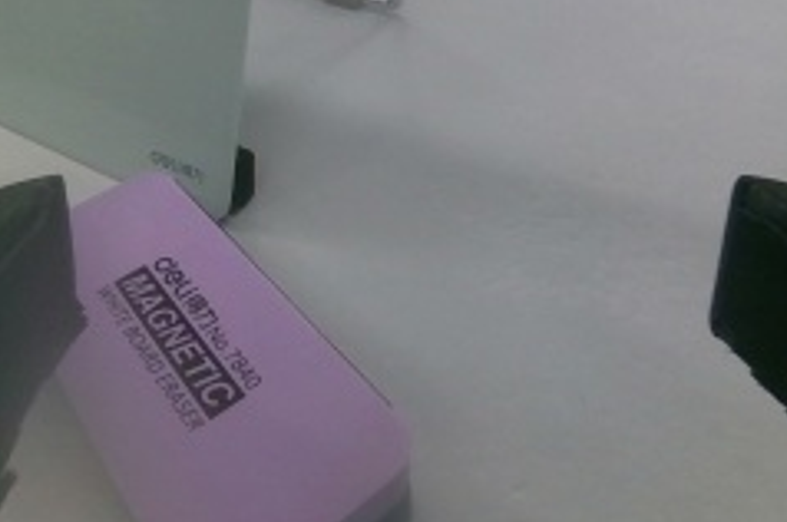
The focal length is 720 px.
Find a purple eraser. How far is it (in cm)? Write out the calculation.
Position in the image: (252, 444)
Opposite edges: (114, 473), (290, 303)
Apparent size = √((290 - 114)² + (473 - 303)²) = 245 px
True size ≈ 4.9 cm
Depth = focal length × true size / apparent size = 720 × 4.9 / 245 = 14.4 cm
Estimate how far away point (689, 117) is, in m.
0.247
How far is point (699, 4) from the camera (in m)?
0.304
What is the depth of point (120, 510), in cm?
15.8
